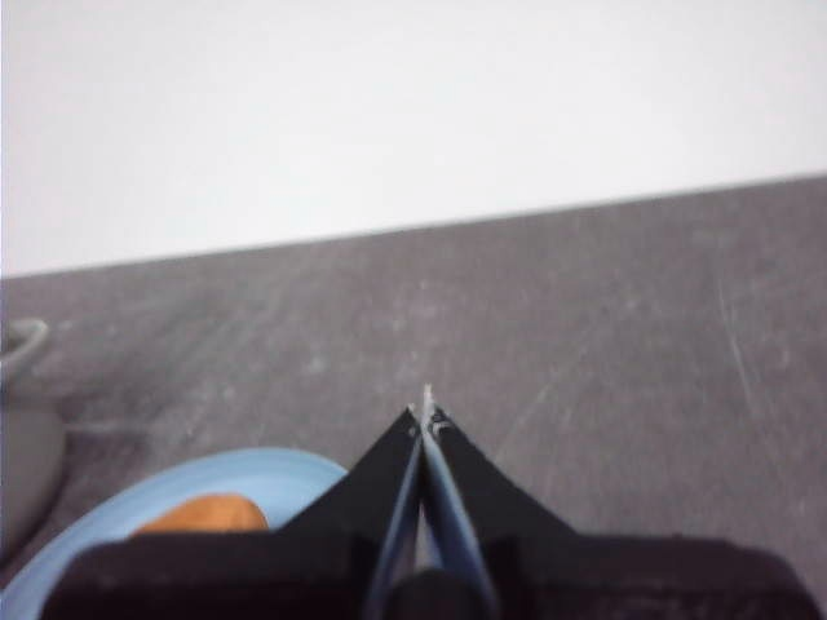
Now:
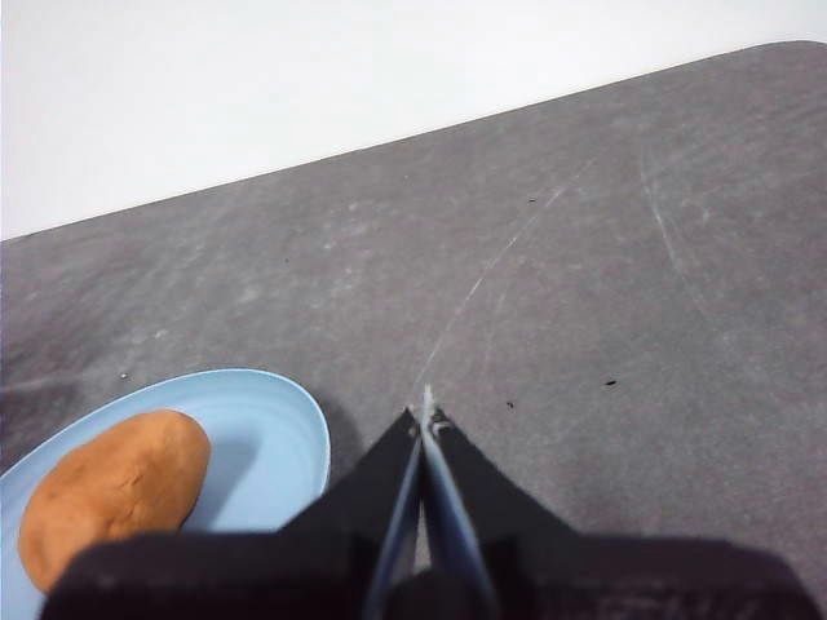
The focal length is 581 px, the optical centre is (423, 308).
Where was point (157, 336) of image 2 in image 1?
[225, 395]
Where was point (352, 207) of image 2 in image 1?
[422, 285]
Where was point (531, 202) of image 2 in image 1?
[603, 310]
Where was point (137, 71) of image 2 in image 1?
[240, 131]
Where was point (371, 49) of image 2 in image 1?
[459, 134]
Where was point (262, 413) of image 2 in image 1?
hidden
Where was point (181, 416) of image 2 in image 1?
[248, 505]
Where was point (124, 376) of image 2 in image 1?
[190, 434]
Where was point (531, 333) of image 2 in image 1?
[596, 462]
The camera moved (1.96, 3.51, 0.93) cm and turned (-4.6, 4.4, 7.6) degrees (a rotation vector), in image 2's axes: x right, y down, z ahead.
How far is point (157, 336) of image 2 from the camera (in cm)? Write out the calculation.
In image 1: (225, 395)
Lens distortion: small
Without the rotation = (225, 395) rotated by (4.6, -4.4, -7.6) degrees = (187, 378)
Disparity in y = 378 - 336 = 42 px
Pixels from centre = 378 - 308 = 70 px
Depth = (focal length * move down - pixels from centre * move ahead) / disparity = (581 * 3.51 - 70 * 0.93) / 42 = (2039.31 - 65.1) / 42 = 1974.21 / 42 = 47.0 cm
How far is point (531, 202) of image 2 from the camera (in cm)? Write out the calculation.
In image 1: (603, 310)
Lens distortion: small
Without the rotation = (603, 310) rotated by (4.6, -4.4, -7.6) degrees = (552, 243)
Disparity in y = 243 - 202 = 41 px
Pixels from centre = 243 - 308 = -65 px
Depth = (focal length * move down - pixels from centre * move ahead) / disparity = (581 * 3.51 - (-65) * 0.93) / 41 = (2039.31 - (-60.45)) / 41 = 2099.76 / 41 = 51.2 cm
